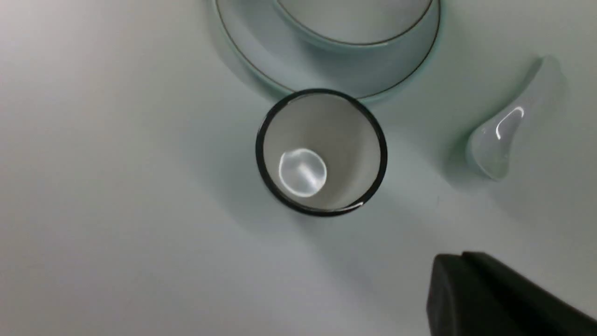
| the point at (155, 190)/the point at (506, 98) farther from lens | point at (506, 98) |
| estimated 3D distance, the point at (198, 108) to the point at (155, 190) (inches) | 2.7 |
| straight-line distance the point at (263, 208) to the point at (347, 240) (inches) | 2.7 |
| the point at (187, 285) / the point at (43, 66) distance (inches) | 7.7 |
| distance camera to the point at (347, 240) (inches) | 12.8 |
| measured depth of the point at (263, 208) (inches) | 12.6 |
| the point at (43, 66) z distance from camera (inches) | 12.4 |
